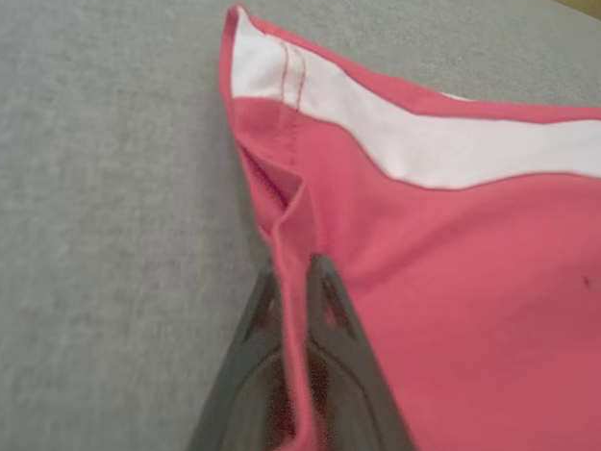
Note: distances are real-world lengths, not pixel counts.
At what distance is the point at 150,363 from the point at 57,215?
40mm

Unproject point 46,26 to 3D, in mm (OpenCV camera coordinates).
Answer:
(-73, -57, 133)

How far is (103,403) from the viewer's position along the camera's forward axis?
0.298ft

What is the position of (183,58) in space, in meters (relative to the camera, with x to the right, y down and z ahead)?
(-0.037, -0.052, 0.146)

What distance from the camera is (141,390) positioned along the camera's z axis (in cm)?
9.5

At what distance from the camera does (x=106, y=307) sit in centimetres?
10.0

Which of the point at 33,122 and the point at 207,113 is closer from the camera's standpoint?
the point at 33,122

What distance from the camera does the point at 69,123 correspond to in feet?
0.389

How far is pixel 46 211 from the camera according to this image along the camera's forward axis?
105 mm

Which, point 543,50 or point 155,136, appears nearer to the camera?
point 155,136

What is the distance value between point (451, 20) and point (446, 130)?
0.363ft

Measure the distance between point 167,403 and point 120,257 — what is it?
3.4 cm

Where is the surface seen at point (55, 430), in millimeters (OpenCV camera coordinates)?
(-46, 38, 86)

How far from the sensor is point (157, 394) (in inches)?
3.76

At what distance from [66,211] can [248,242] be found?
43mm

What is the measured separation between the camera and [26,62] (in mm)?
123

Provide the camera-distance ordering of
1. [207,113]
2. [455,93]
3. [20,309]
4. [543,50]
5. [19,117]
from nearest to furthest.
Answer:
[20,309] < [19,117] < [207,113] < [455,93] < [543,50]

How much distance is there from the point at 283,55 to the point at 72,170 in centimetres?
6.8

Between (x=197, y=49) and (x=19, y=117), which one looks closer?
(x=19, y=117)

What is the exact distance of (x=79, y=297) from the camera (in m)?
0.099

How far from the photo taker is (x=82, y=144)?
4.60 inches

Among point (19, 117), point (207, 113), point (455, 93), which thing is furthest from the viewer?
point (455, 93)

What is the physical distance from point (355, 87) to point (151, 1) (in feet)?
0.242
